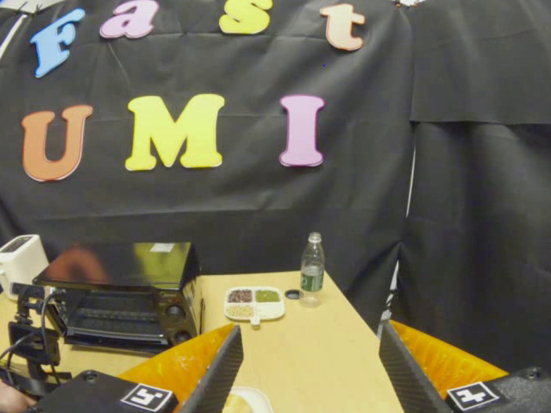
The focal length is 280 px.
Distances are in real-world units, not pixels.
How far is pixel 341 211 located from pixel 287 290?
0.456m

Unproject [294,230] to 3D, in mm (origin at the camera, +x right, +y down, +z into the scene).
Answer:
(72, 105, 1043)

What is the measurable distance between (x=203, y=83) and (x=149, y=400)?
3.472 ft

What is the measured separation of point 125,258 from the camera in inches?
21.21

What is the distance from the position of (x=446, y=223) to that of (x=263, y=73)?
0.920 metres

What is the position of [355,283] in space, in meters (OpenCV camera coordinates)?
(0.348, 0.382, 1.124)

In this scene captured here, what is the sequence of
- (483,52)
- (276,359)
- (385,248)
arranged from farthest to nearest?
(385,248)
(483,52)
(276,359)

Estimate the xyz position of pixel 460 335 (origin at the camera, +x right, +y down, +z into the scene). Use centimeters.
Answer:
(61.4, 49.5, 67.5)

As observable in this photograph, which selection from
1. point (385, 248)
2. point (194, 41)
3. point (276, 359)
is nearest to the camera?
point (276, 359)

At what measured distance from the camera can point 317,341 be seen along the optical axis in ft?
1.765

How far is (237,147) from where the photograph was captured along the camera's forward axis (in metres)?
0.979

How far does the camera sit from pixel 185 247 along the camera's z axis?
2.083 feet

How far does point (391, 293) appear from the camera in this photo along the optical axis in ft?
3.810

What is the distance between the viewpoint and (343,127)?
101.2 centimetres

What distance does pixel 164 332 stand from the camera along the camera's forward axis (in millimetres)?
470

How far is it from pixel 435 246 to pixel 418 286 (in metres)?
0.211

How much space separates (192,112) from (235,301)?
0.743 metres

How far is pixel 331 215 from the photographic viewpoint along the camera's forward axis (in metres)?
1.053

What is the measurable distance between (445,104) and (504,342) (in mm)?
951

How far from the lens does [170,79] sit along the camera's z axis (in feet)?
2.864

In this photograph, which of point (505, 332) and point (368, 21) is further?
point (368, 21)

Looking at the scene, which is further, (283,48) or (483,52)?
(283,48)
